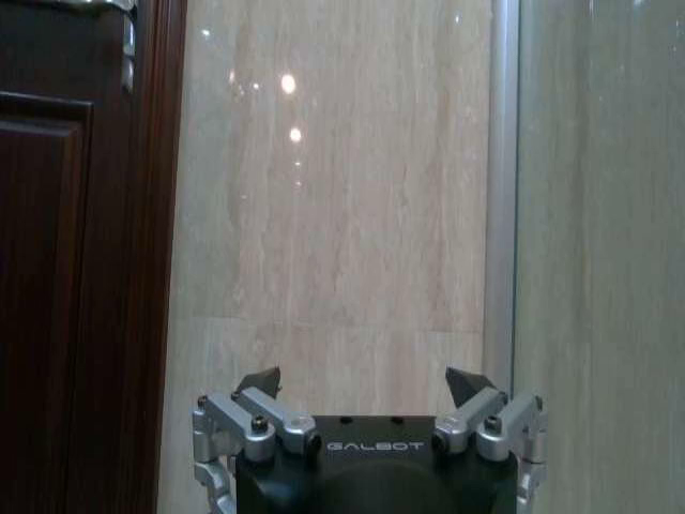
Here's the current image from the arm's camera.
depth reading for the point at (437, 35) (inches)	23.2
extra camera distance the point at (75, 93) compared to the point at (221, 448) (inches)	18.2
the point at (161, 388) observed depth (inches)	19.7
